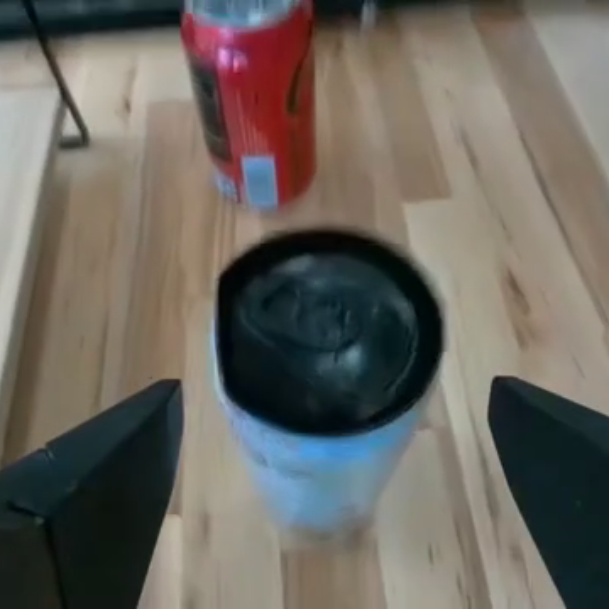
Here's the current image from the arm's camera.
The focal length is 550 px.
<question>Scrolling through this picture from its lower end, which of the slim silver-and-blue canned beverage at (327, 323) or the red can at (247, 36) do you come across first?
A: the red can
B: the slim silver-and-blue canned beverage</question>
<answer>B</answer>
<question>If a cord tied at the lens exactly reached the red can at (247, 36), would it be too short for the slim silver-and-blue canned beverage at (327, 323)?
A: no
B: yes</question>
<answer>A</answer>
